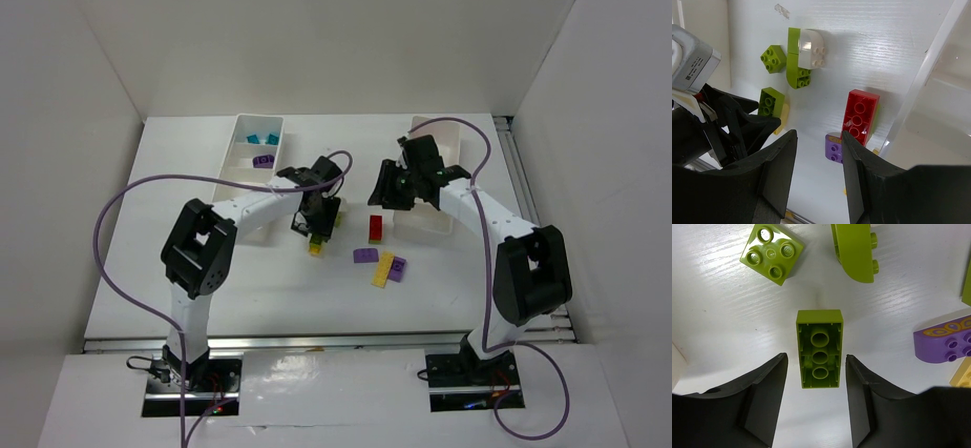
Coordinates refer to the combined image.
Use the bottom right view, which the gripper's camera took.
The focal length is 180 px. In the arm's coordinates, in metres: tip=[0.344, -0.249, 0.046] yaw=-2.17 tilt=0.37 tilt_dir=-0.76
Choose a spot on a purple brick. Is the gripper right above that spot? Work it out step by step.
Purple brick: at (945, 340)
Spot straight below the gripper: (813, 358)
Error right in the image ≈ 0.118 m
Error up in the image ≈ 0.007 m
Image right, in the arm's axes = (cos(yaw), sin(yaw)) = (cos(-2.17), sin(-2.17)) = (-0.564, -0.826)
Image up, in the arm's axes = (-sin(yaw), cos(yaw)) = (0.826, -0.564)
Move = error right × image right + error up × image up = 0.118 × (-0.564, -0.826) + 0.007 × (0.826, -0.564) = (-0.061, -0.101) m
New position = tip + move = (0.344, -0.249) + (-0.061, -0.101) = (0.283, -0.350) m
Length of the move = √((-0.061)² + (-0.101)²) = 0.118 m
Lined up (within 0.02 m)? 0.118 ≥ 0.02, so no
